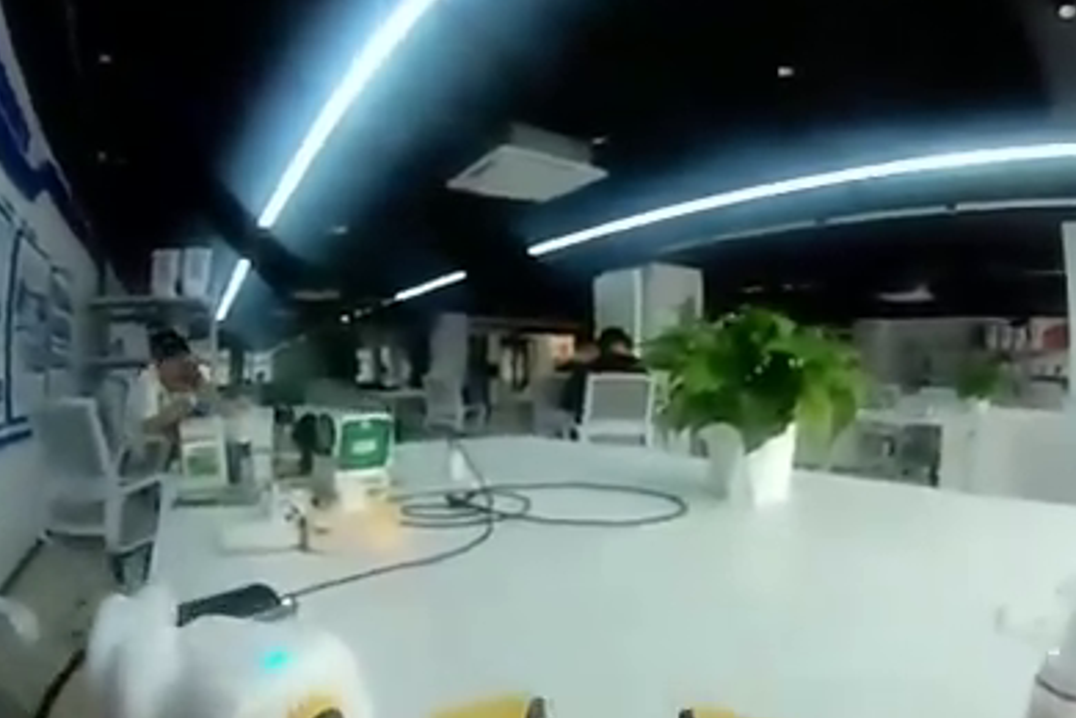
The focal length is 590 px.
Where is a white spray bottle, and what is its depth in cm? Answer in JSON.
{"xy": [1071, 683], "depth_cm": 16.5}
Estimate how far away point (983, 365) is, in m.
4.173
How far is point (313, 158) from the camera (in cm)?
317.2
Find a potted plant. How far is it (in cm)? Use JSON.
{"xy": [751, 374], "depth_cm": 82.7}
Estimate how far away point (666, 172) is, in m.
3.836
